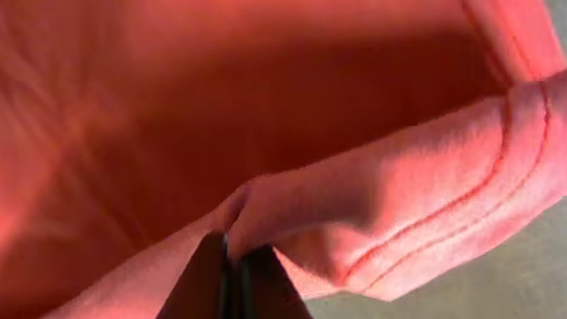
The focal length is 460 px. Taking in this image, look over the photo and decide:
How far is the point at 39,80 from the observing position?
0.608 ft

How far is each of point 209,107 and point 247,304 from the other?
113 millimetres

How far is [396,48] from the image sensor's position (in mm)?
146

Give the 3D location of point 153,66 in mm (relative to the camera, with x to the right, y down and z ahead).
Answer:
(-50, -35, 168)

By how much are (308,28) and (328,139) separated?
3.8cm

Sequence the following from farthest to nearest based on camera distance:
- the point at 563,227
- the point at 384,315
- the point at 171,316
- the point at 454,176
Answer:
the point at 384,315
the point at 563,227
the point at 454,176
the point at 171,316

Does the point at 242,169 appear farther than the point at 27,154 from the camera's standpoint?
No

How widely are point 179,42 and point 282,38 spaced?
3.8 cm

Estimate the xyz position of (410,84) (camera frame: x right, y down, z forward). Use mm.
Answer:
(40, -24, 148)

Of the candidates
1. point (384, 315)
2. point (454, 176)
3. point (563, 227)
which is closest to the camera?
point (454, 176)

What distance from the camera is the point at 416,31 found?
14.2cm

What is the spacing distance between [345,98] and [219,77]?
46 millimetres

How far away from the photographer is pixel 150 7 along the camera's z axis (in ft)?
0.52

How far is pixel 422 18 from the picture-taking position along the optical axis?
5.53 inches

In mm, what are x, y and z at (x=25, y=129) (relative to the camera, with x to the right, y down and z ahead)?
(-118, -14, 196)

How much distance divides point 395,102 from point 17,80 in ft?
0.52

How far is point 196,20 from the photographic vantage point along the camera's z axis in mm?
157

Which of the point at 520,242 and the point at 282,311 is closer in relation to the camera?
the point at 282,311

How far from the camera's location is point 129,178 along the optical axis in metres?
0.19

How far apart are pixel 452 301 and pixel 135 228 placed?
5.11 inches

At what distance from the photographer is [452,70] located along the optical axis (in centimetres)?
14.3

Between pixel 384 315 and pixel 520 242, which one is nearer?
pixel 520 242

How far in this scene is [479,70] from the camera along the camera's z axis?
141 mm
